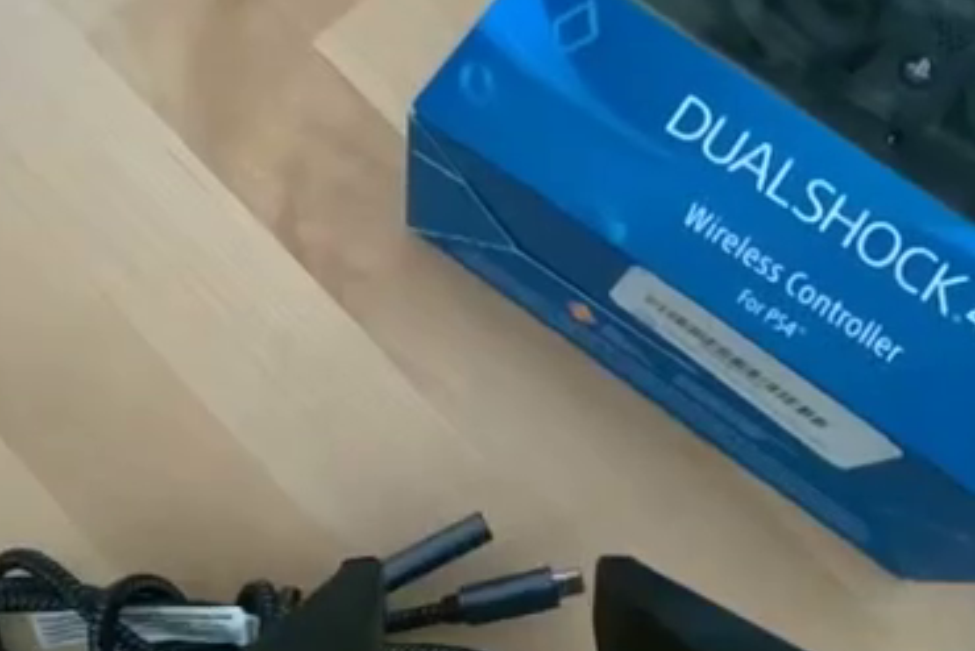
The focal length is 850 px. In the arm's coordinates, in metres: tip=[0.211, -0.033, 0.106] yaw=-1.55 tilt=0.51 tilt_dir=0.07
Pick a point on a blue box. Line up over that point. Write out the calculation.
Blue box: pixel (839, 330)
Spot straight below the gripper: (472, 586)
Offset right in the image ≈ 0.073 m
Offset up in the image ≈ 0.052 m
Image right, in the arm's axes = (cos(yaw), sin(yaw)) = (cos(-1.55), sin(-1.55)) = (0.021, -1.000)
Image up, in the arm's axes = (-sin(yaw), cos(yaw)) = (1.000, 0.021)
Move = offset right * image right + offset up * image up = 0.073 * (0.021, -1.000) + 0.052 * (1.000, 0.021) = (0.054, -0.072) m
Goal = tip + move = (0.211, -0.033) + (0.054, -0.072) = (0.265, -0.105) m
Distance to move = sqrt(0.054^2 + (-0.072)^2) = 0.090 m
Lined up already (within 0.02 m)? 0.090 >= 0.02, so no
